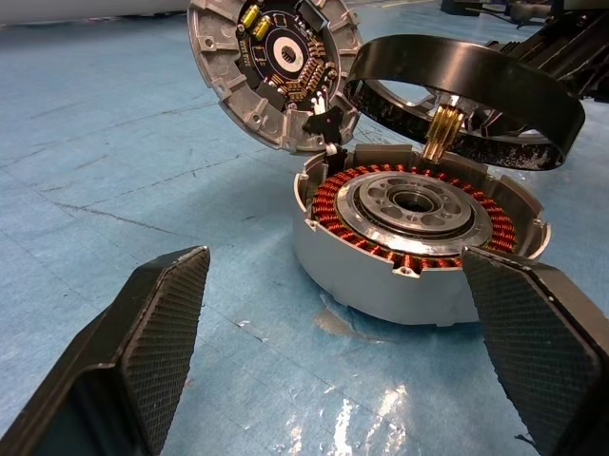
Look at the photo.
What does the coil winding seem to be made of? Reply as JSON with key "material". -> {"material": "copper wire"}
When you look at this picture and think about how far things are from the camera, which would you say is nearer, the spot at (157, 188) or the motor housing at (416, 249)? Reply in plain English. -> Between the spot at (157, 188) and the motor housing at (416, 249), the one more in the foreground is the motor housing at (416, 249).
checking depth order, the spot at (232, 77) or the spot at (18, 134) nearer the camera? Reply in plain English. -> Looking at the spot at (232, 77) and the spot at (18, 134), what sits nearer the lens is the spot at (232, 77).
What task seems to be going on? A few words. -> Assembling or disassembling a motor
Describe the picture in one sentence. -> Between two black gripper fingers, an opened motor with a ring of copper windings sits in a grey housing on a worn blue surface, with a black ring-shaped part with a brass-coloured gear held above it and a round cover with a circuit board behind.
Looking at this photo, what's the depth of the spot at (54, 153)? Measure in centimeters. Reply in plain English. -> The range from the camera to the spot at (54, 153) is 20.4 centimetres.
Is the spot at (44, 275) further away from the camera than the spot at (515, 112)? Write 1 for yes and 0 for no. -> 1
